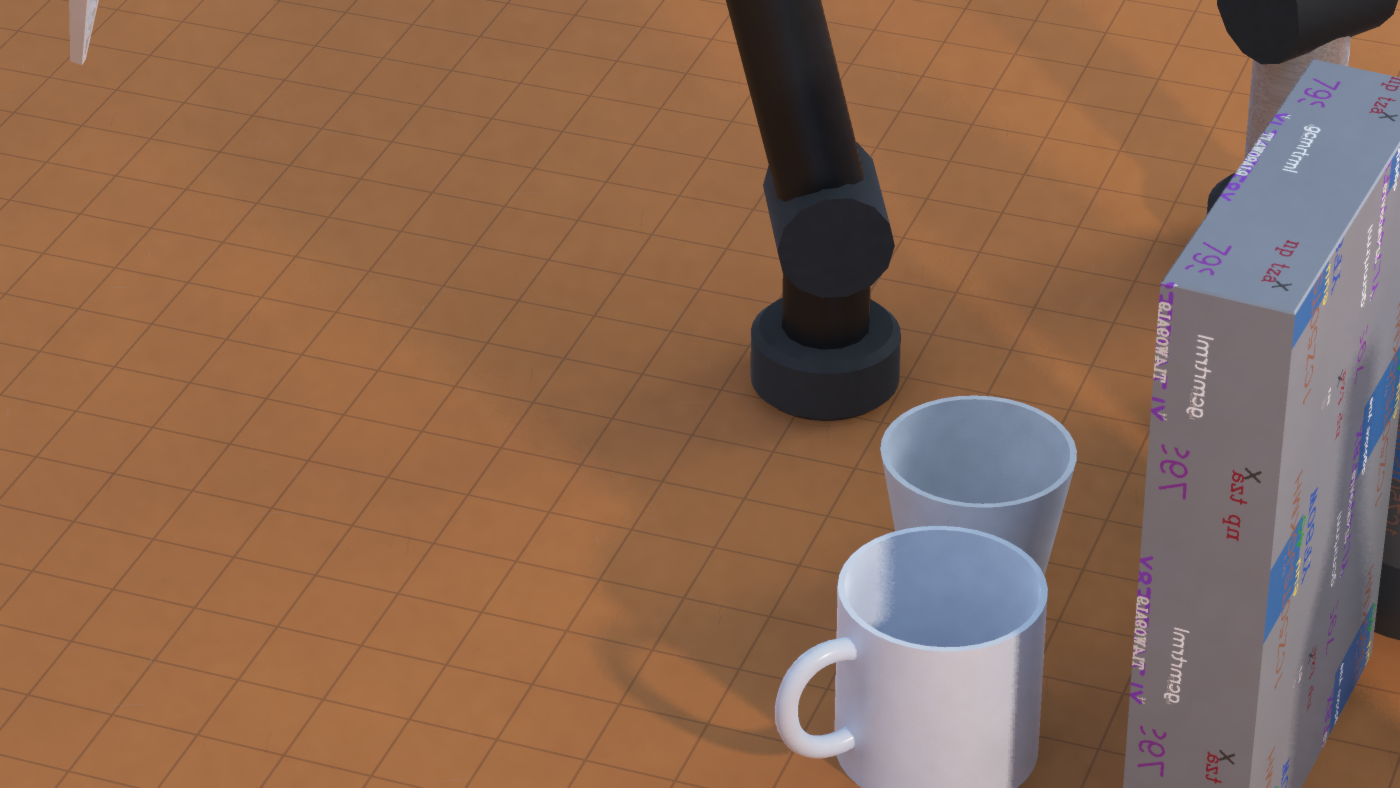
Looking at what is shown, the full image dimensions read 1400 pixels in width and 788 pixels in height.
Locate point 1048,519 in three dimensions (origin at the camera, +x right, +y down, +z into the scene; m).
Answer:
(0.159, 0.057, 1.851)

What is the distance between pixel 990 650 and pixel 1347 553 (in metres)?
0.164

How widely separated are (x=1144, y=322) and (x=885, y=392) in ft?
0.521

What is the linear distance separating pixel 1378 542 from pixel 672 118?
0.599 meters

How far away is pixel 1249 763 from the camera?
167.3 cm

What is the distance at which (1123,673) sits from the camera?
1853 millimetres

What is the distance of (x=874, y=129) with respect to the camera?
2.261m

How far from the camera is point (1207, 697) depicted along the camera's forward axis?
5.461 feet

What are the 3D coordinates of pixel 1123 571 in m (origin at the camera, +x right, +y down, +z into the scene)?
(0.200, 0.084, 1.918)

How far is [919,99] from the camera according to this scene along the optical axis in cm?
228.8

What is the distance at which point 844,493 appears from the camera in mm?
1971

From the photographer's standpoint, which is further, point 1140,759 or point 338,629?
point 338,629

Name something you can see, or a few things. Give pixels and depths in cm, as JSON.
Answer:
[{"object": "mug", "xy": [930, 690], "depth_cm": 173.6}]

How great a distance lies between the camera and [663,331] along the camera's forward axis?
2090 mm

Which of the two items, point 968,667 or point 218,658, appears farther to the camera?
point 218,658

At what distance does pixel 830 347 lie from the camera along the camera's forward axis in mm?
2012

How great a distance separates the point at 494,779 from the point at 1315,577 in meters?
0.372
